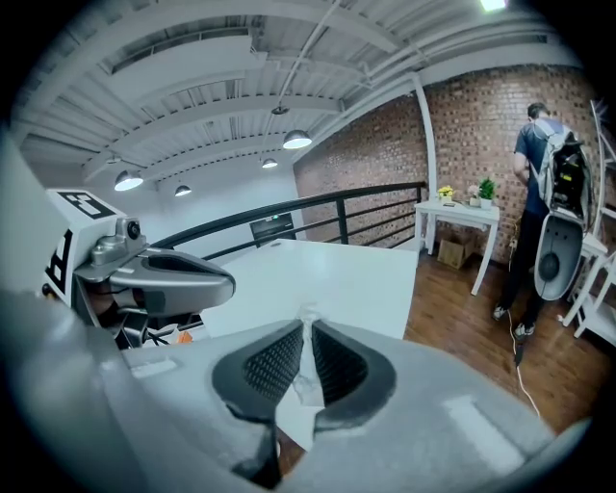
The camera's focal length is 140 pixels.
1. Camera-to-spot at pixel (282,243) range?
Approx. 0.88 m.
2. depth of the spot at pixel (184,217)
Approx. 4.22 m.
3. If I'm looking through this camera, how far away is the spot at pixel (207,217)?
Approx. 4.61 m.
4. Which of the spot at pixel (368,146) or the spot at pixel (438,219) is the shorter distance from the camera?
The spot at pixel (438,219).
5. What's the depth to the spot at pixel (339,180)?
Approx. 3.42 m.
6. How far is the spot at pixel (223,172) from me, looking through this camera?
Approx. 4.45 m.
